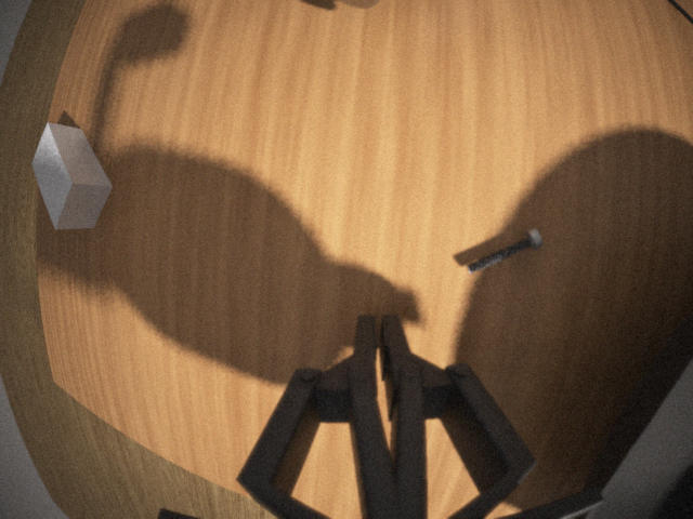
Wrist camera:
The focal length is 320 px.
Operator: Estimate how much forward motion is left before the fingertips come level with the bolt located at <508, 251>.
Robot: ~0.6 centimeters
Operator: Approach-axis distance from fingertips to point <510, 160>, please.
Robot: ~2.4 centimeters
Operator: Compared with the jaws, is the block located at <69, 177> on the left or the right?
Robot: Left
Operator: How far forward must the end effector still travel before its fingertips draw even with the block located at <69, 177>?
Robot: ~4.1 centimeters
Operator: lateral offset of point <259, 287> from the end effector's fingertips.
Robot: Left by 4.8 centimeters
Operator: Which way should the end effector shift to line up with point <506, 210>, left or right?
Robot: Right
